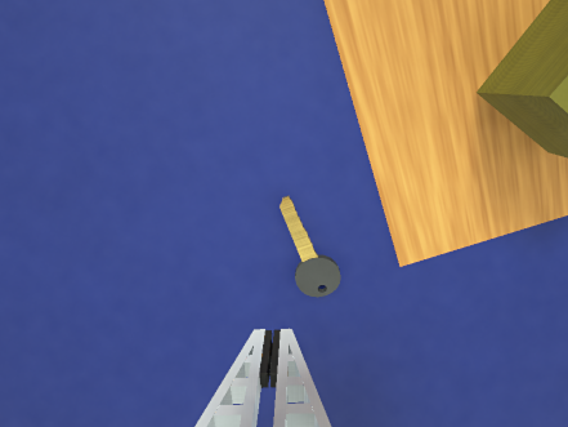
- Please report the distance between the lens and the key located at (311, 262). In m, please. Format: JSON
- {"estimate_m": 0.140}
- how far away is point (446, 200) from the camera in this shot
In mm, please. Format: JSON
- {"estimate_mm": 130}
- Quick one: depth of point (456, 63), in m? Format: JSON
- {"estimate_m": 0.113}
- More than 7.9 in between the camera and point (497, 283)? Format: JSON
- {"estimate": false}
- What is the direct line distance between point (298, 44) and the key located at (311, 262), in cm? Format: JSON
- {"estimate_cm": 8.1}
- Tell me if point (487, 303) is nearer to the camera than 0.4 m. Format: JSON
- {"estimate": true}
